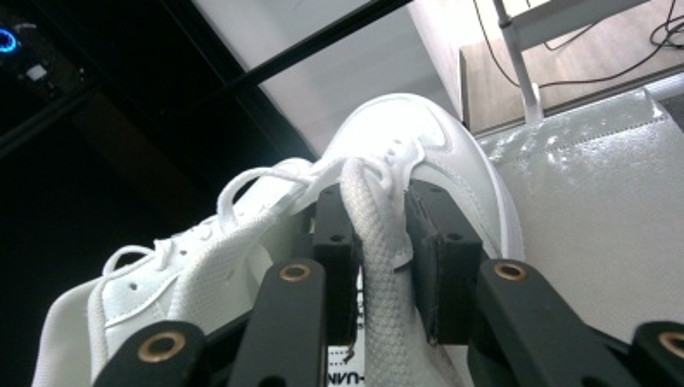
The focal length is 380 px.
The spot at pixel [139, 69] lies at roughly 121 centimetres from the camera.
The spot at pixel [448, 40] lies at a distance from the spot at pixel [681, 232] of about 200 centimetres.
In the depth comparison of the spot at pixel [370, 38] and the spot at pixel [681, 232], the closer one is the spot at pixel [681, 232].
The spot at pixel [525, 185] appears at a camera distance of 21 centimetres.
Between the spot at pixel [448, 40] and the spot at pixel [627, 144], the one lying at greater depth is the spot at pixel [448, 40].
